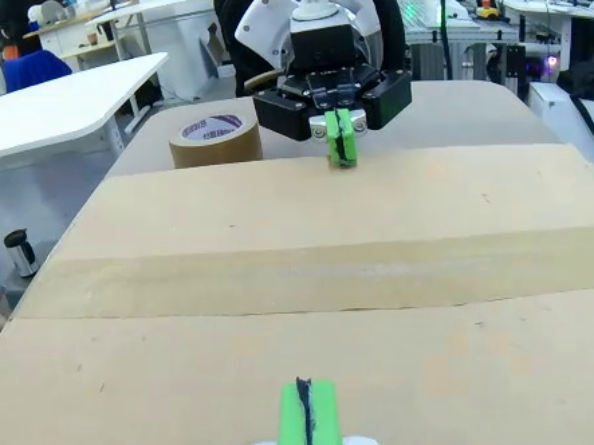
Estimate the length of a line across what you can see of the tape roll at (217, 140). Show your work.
Real span ≈ 10.4 cm
Opposite edges: (169, 145), (258, 135)
Apparent span = √((258 − 169)² + (145 − 135)²) = 90 px
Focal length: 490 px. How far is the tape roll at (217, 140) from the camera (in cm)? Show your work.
Distance from the camera = focal length × real span / apparent span = 490 × 10.4 / 90 = 56.6 cm
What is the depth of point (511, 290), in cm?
18.7
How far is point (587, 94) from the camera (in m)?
1.65
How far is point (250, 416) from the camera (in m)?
0.16
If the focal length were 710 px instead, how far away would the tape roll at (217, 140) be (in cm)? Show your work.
Distance from the camera = focal length × real span / apparent span = 710 × 10.4 / 90 = 82.0 cm
